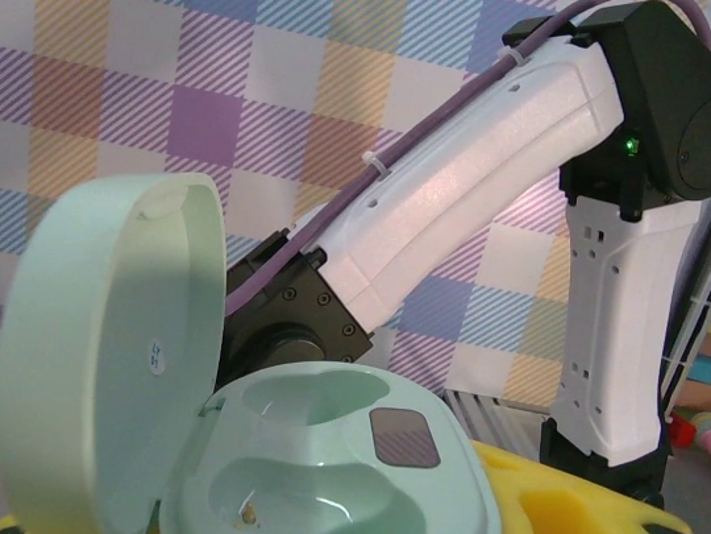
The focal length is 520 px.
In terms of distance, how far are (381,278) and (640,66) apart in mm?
159

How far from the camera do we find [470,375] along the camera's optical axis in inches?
29.99

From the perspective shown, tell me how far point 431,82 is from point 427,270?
0.453 m

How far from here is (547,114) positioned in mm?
263

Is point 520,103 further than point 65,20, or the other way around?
point 65,20

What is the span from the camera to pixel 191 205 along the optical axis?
82mm

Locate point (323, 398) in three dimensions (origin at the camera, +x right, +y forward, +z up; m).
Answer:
(-0.006, 0.089, -0.023)

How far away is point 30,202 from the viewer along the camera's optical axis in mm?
664

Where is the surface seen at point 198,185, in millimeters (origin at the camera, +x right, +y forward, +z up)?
(-24, 78, 13)

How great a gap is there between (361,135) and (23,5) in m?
0.439

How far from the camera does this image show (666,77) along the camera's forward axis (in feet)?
0.856

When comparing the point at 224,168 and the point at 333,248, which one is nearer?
the point at 333,248

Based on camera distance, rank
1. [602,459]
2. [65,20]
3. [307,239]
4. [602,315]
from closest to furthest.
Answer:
[307,239] < [602,315] < [602,459] < [65,20]

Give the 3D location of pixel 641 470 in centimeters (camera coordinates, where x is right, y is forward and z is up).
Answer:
(21.1, 38.9, -15.0)

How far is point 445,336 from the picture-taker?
74.4 cm

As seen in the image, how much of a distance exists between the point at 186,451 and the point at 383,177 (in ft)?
0.714

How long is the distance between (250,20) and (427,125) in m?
0.444

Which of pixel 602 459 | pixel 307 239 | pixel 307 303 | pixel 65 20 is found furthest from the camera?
pixel 65 20

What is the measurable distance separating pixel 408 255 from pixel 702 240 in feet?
2.095

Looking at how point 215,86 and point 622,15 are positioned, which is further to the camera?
point 215,86

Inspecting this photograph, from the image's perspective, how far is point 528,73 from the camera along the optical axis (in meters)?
0.267

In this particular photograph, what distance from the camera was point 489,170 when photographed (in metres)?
0.264

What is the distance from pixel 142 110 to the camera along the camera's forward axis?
0.643 m
